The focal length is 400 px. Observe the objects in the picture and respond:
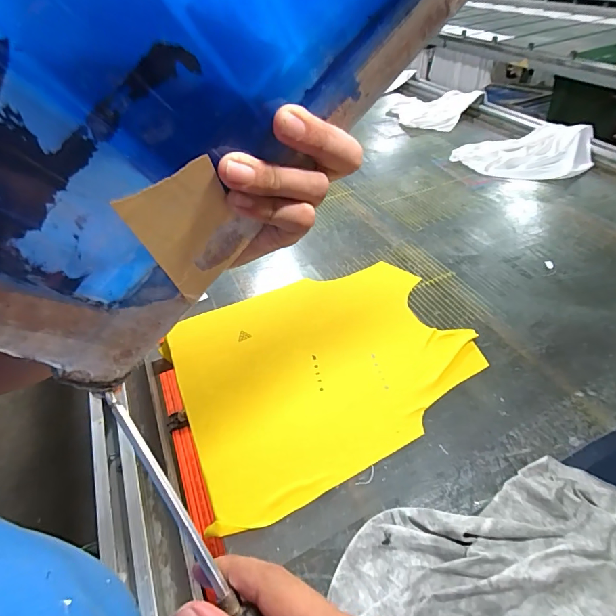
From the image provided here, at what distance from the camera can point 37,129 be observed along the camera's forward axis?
136 mm

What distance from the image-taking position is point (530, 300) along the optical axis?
27.77 inches

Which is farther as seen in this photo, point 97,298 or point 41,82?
point 97,298

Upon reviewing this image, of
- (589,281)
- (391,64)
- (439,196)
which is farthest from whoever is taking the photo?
(439,196)

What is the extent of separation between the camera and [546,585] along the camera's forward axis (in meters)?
0.390

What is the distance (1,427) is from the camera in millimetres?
1569

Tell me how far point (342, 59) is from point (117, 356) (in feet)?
0.644

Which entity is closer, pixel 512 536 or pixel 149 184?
pixel 149 184

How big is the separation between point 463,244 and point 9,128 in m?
0.836

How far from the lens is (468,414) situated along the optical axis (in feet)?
1.816

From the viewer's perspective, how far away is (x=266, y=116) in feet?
0.616

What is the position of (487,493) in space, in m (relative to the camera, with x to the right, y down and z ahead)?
(0.213, 0.221, 0.473)

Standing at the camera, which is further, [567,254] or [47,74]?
[567,254]

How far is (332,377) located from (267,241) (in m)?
0.411

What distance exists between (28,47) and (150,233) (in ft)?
0.265

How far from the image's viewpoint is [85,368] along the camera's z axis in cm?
21.8

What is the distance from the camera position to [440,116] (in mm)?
1367

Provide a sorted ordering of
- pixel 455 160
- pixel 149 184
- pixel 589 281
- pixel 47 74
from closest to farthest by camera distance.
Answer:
pixel 47 74
pixel 149 184
pixel 589 281
pixel 455 160

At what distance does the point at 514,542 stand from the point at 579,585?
0.204 feet

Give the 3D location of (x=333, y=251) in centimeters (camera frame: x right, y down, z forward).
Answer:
(5.5, -12.3, 86.4)

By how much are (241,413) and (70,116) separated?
499 millimetres

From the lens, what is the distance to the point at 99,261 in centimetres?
18.1

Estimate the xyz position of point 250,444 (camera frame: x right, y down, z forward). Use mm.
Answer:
(-79, 189, 549)
